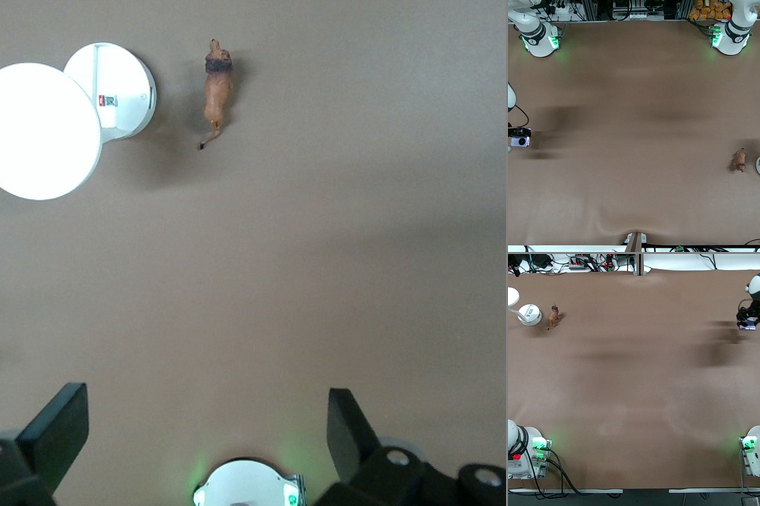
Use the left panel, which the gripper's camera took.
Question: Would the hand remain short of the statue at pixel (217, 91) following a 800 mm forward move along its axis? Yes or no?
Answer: no

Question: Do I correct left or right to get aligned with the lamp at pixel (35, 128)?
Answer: left

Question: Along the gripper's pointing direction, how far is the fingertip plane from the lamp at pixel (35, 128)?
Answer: 210 mm

